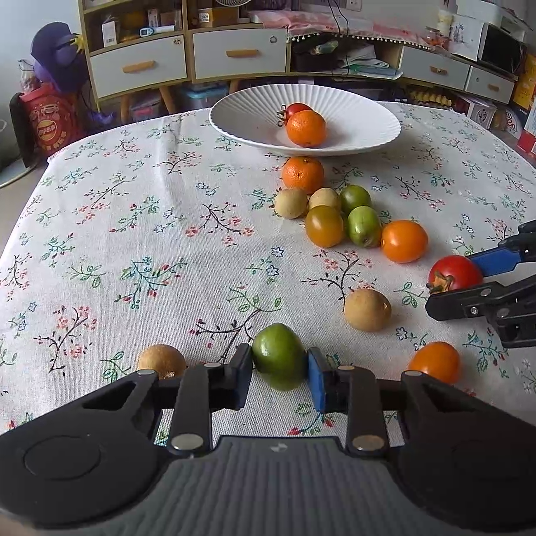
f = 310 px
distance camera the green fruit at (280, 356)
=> 140mm
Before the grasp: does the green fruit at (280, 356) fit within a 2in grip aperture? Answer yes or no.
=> yes
